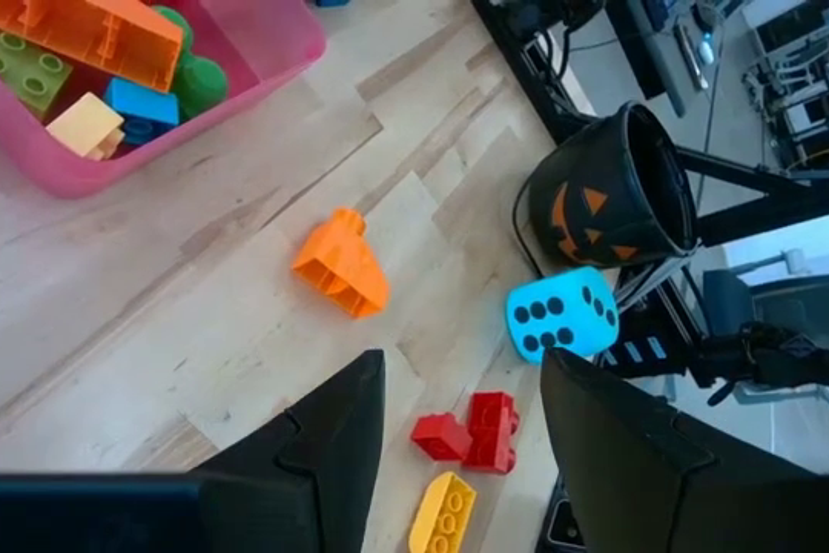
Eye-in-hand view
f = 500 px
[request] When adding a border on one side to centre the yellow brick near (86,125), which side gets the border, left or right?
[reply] Left.
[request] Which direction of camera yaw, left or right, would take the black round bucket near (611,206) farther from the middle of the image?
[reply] Left.
